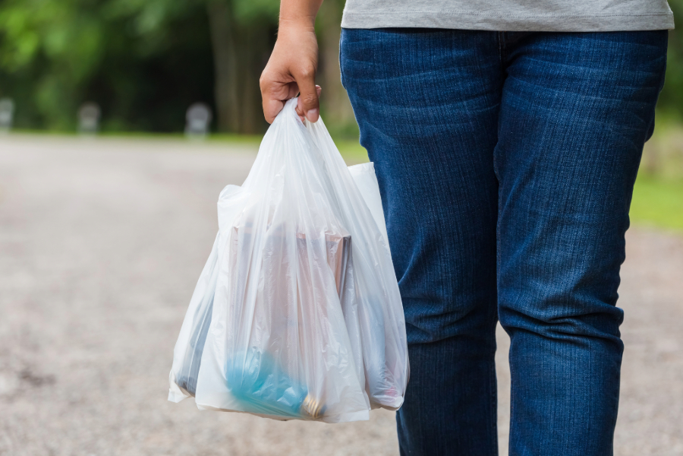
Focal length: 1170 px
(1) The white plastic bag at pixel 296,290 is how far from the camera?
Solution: Close to 141 cm.
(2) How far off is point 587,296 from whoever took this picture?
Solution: It's roughly 130 cm from the lens.
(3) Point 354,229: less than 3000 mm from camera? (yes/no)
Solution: yes
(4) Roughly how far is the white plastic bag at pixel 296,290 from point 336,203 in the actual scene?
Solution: That's roughly 13 cm.
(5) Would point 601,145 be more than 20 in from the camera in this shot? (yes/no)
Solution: yes
